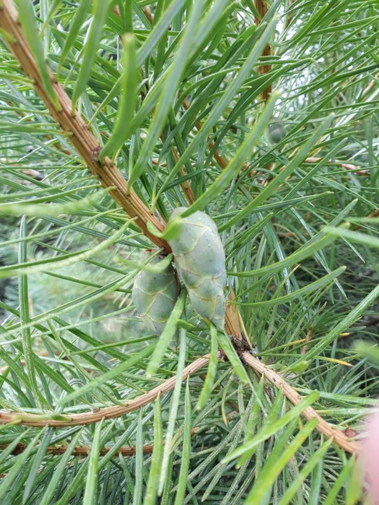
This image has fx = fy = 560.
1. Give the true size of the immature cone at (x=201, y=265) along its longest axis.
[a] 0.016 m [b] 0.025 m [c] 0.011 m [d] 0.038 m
d
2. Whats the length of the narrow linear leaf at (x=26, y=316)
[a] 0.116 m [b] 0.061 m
b
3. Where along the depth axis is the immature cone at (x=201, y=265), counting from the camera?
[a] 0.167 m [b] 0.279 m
a
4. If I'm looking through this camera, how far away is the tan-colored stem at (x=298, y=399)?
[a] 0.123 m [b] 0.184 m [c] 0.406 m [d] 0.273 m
b
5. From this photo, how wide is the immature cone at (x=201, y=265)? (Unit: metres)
0.014 m
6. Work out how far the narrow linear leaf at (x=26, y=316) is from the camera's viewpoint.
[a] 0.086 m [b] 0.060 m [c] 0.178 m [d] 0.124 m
c
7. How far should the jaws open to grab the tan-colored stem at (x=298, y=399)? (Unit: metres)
0.006 m
